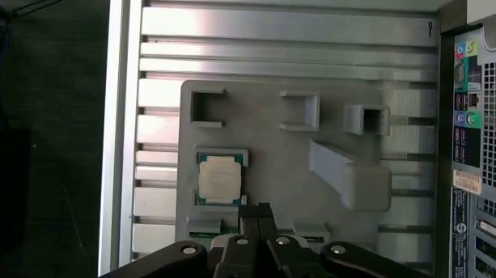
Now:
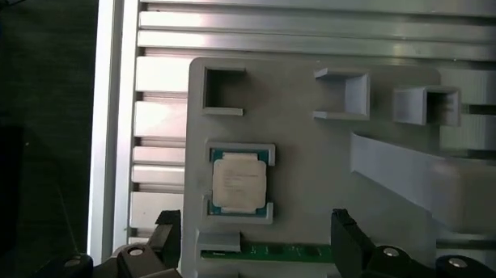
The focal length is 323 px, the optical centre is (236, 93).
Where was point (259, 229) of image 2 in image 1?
[235, 216]
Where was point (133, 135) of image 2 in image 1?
[136, 141]
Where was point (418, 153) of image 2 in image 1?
[342, 158]
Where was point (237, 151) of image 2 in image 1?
[219, 155]
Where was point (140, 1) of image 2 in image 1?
[141, 34]
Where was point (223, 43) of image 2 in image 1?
[211, 68]
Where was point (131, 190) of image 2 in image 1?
[134, 186]
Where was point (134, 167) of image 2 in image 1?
[137, 167]
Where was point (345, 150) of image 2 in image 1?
[306, 154]
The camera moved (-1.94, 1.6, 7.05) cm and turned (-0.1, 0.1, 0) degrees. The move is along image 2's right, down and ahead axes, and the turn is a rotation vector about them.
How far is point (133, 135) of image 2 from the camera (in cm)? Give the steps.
Match in image 1: (136, 141)
Lens distortion: small
Corrected for the turn = (136, 141) rotated by (0.1, -0.1, 0) degrees = (135, 140)
Disparity in y = 140 − 135 = 5 px, too small to triangulate
Depth ≈ 28.4 cm
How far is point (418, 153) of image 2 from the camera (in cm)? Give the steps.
Match in image 1: (342, 158)
Lens distortion: small
Corrected for the turn = (342, 158) rotated by (0.1, -0.1, 0) degrees = (341, 157)
Disparity in x = 341 − 418 = -77 px
Pixels from centre = 341 − 236 = 105 px
Depth = (focal length × move right − pixels from centre × move ahead) ÷ disparity = (323 × (-1.94) − 105 × 7.05) ÷ (-77) = (-626.62 − 740.25) ÷ (-77) = -1366.87 ÷ (-77) = 17.8 cm
